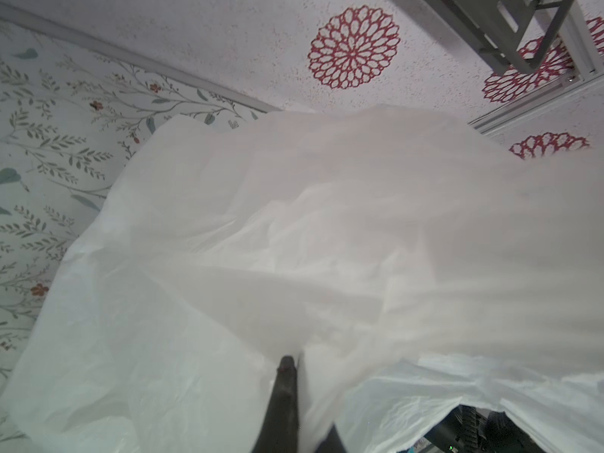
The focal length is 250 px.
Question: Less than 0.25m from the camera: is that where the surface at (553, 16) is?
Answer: Nope.

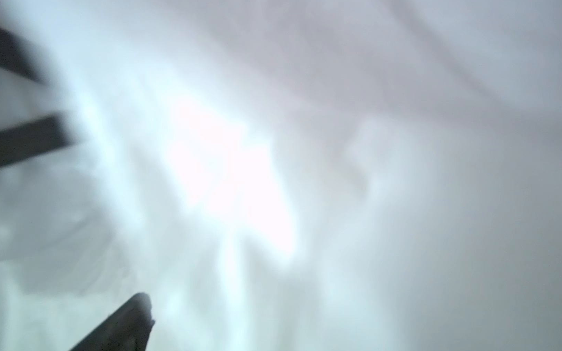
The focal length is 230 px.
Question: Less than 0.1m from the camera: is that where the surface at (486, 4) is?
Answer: Nope.

